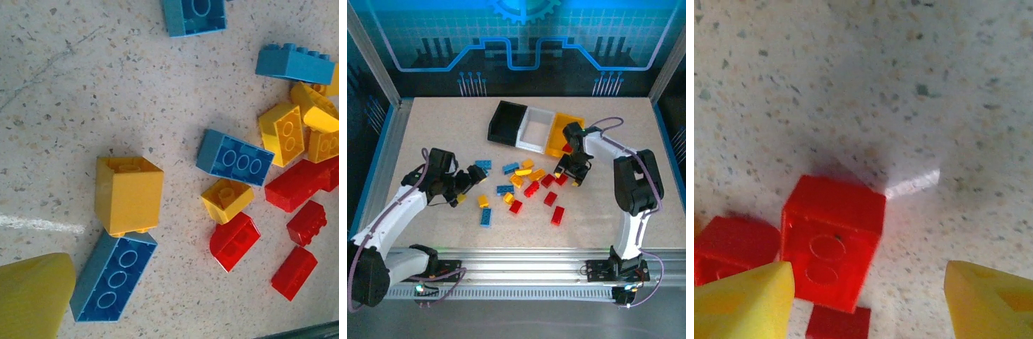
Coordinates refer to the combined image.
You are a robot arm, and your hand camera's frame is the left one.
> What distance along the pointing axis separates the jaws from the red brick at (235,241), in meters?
Estimated 0.126 meters.
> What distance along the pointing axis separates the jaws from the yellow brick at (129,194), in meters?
Estimated 0.067 meters.
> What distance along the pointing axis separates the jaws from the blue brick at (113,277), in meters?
Estimated 0.064 meters.
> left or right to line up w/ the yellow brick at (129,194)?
left
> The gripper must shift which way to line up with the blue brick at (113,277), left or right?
The blue brick at (113,277)? left.
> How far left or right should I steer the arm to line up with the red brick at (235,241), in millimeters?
For the red brick at (235,241): 24 millimeters to the right.
